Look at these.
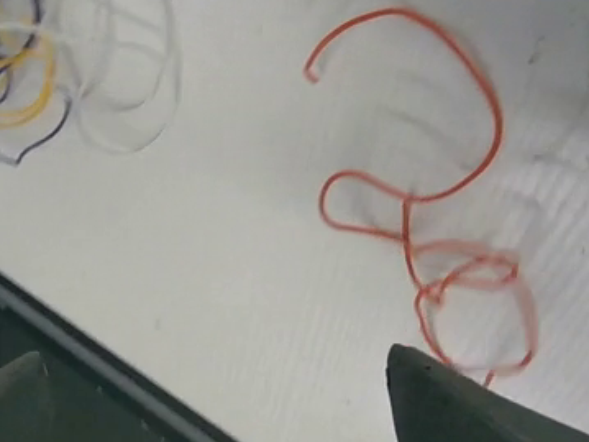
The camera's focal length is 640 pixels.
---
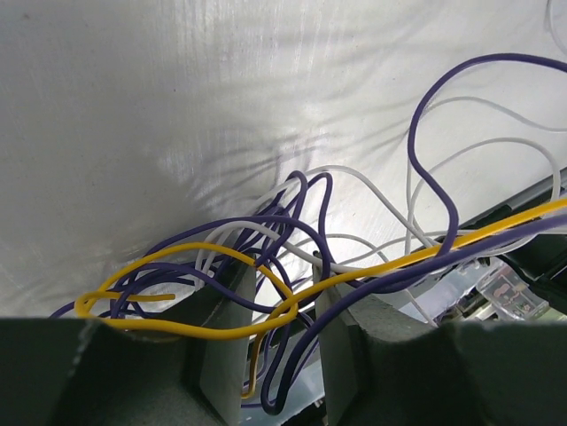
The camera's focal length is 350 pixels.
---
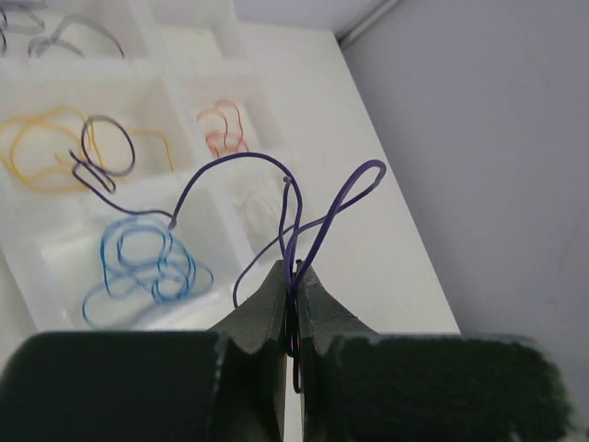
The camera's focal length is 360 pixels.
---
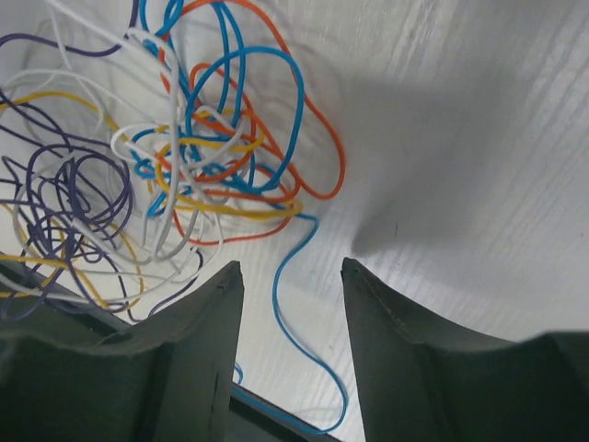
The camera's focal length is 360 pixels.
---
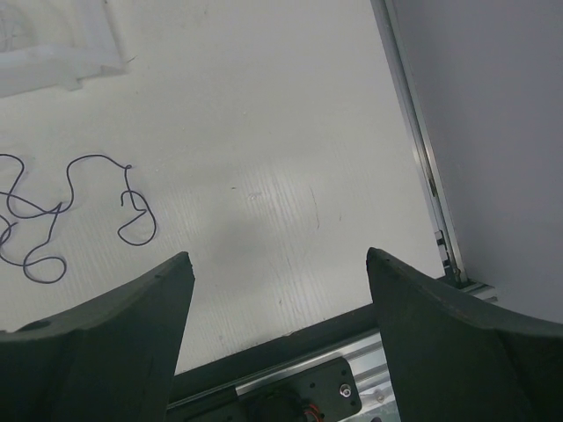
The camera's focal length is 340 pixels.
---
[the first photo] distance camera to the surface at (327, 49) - 23.6 cm
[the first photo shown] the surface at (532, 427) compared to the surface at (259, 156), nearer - the surface at (532, 427)
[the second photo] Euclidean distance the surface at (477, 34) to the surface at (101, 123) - 16.1 cm
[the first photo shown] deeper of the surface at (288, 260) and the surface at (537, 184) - the surface at (288, 260)
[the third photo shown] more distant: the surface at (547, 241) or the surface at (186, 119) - the surface at (547, 241)
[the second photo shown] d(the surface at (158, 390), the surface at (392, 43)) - 13.7 cm
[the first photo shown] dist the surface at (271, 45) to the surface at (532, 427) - 18.4 cm
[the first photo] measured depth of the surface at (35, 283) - 39.1 cm
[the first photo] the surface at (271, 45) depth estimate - 24.7 cm
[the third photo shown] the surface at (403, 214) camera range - 73.4 cm
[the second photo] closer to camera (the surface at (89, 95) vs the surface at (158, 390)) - the surface at (158, 390)
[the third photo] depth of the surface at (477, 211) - 71.9 cm
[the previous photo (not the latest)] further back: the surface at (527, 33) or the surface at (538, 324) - the surface at (538, 324)
